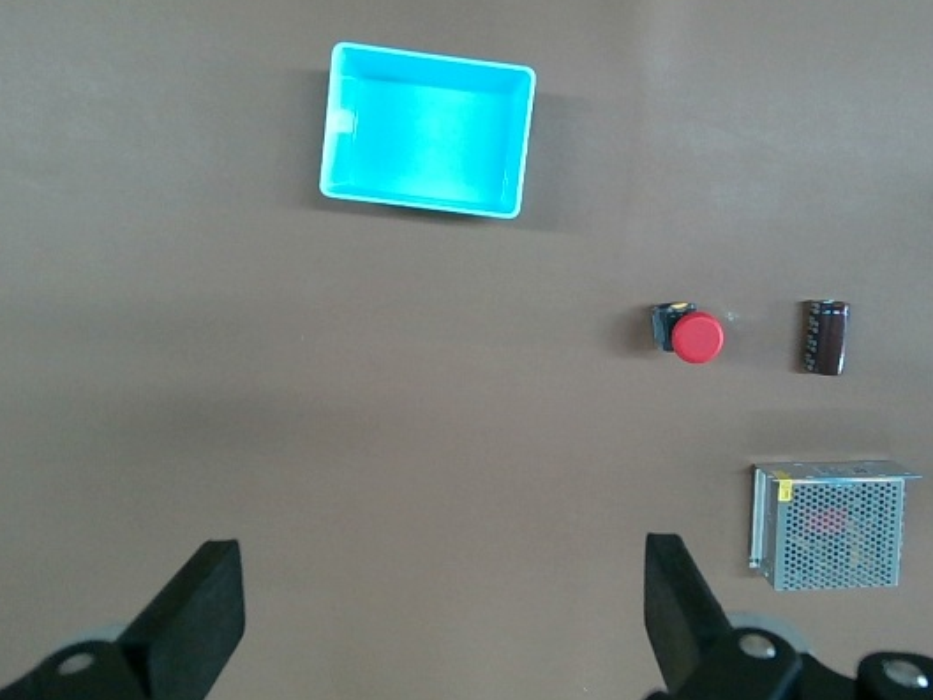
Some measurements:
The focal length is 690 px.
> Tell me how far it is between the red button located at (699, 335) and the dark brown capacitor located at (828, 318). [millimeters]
141 mm
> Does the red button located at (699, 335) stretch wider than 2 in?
no
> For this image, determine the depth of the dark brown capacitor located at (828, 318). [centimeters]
56.2 cm
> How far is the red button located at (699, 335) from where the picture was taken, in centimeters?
50.1 cm
